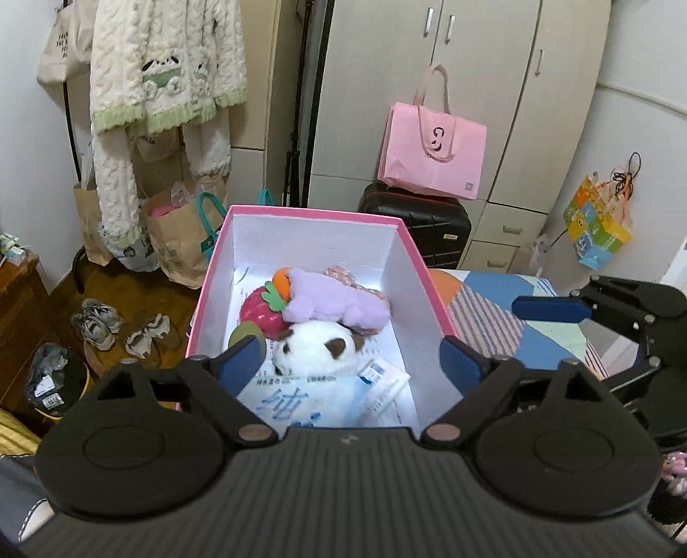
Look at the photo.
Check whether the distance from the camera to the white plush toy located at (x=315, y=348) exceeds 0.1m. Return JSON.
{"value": true}
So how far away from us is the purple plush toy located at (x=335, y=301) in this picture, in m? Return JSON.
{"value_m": 0.294}
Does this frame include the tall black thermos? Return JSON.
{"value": false}
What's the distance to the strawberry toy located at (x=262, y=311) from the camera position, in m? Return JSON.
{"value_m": 0.317}
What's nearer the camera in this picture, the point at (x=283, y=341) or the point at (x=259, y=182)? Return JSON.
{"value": "point at (x=283, y=341)"}
